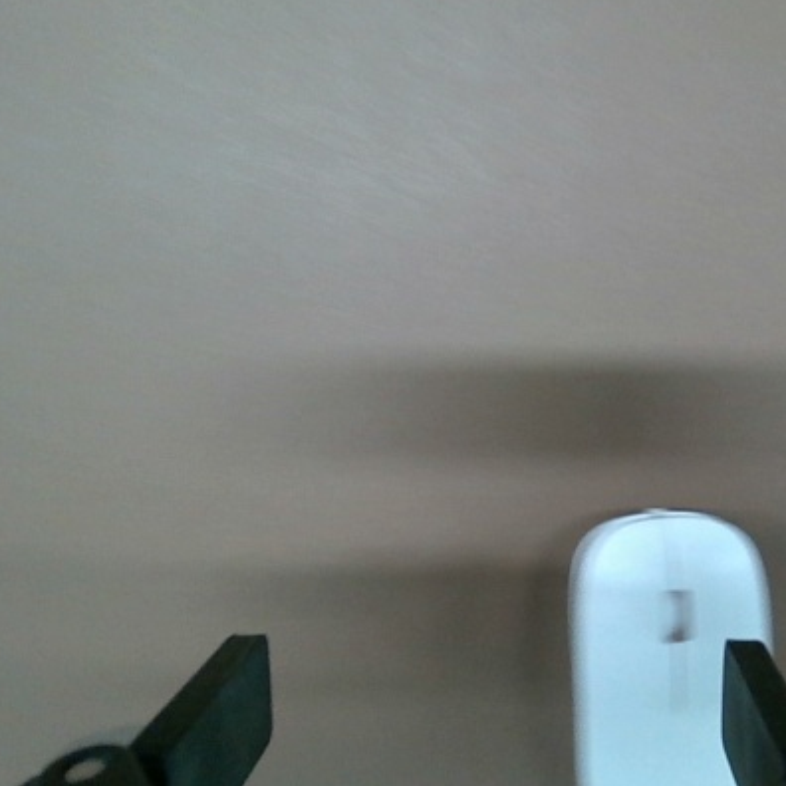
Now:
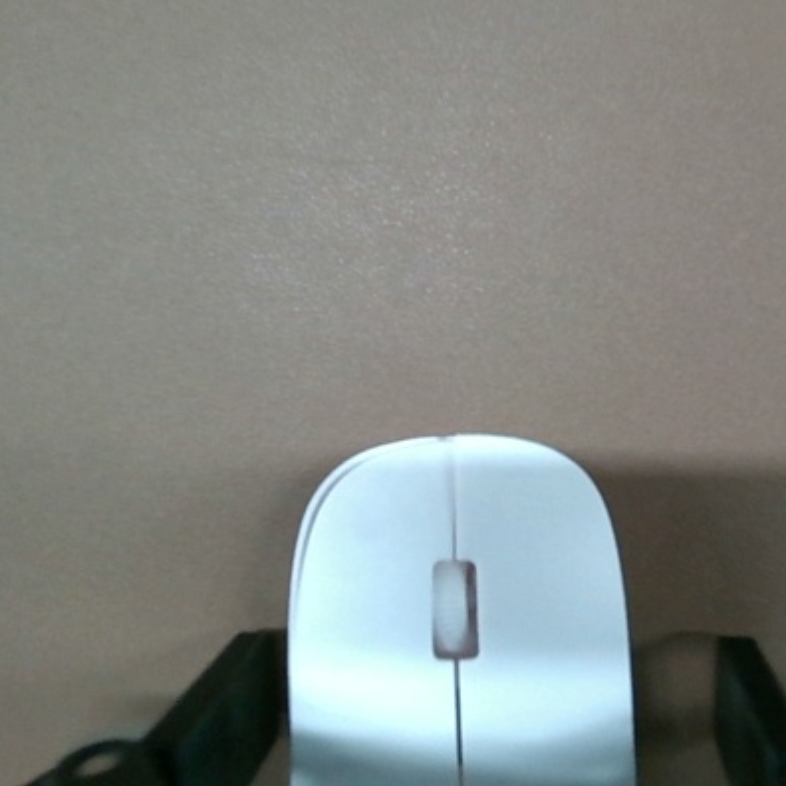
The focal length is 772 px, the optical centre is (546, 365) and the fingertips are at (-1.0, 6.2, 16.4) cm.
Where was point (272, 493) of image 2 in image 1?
[548, 535]
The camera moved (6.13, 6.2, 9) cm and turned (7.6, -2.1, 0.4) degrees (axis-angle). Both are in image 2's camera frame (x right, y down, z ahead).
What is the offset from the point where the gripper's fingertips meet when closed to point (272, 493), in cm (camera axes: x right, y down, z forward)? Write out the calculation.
Match in image 1: (548, 535)
Lens distortion: small
Corrected for the turn = (548, 535) rotated by (-7.6, 2.1, -0.4) degrees = (579, 646)
Parallax in x = 579 - 272 = 307 px
Pixels from centre = 579 - 546 = 33 px
Depth = (focal length · move right - pixels from centre · move ahead) / parallax = (772 · 6.13 - 33 · 9) / 307 = (4732.36 - 297) / 307 = 4435.36 / 307 = 14.4 cm
Right of the camera = (x - centre x) · depth / focal length = (272 - 546) · 14.4 / 772 = -5.1 cm
Down from the camera = (y - centre y) · depth / focal length = (493 - 365) · 14.4 / 772 = 2.4 cm
From the fingertips = (right, down, depth) - fingertips = (-5.1, 2.4, 14.4) - (-1.0, 6.2, 16.4) = (-4.1, -3.8, -2.0) cm
If I closed now, would that point be between the fingertips? no
